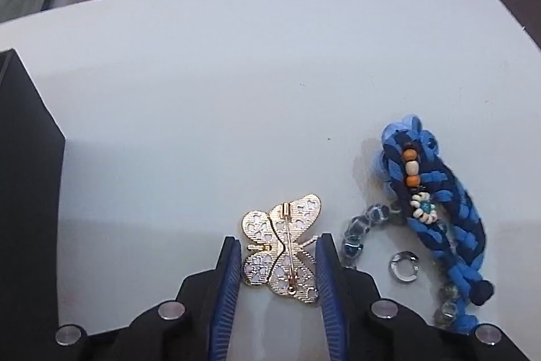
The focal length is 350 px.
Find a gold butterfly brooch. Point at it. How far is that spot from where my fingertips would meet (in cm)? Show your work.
Where the fingertips would meet: pixel (277, 246), depth ~ 13.1 cm
Gold butterfly brooch: pixel (273, 261), depth ~ 12.6 cm
Ahead = object depth - fingertip depth = 12.6 - 13.1 = -0.5 cm
Right of the fingertips ~ -0.2 cm
Down from the fingertips ~ 0.5 cm
Total distance = sqrt(ahead**2 + right**2 + down**2) = sqrt((-0.5)**2 + (-0.2)**2 + 0.5**2) = 0.7 cm
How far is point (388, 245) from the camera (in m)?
0.137
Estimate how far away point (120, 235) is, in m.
0.126
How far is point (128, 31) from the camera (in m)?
0.180
